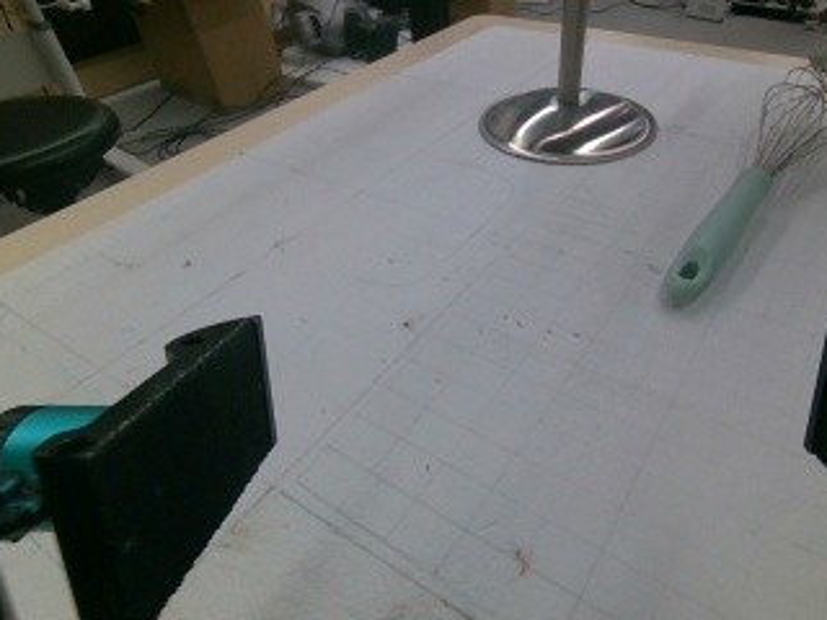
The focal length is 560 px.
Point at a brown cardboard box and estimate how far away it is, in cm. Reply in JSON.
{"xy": [208, 37], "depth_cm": 185.4}
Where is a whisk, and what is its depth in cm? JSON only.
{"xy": [805, 107], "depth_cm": 50.1}
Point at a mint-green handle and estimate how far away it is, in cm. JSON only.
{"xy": [714, 238], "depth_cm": 31.6}
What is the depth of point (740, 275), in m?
0.325
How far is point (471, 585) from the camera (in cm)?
19.9
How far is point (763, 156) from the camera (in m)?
0.430
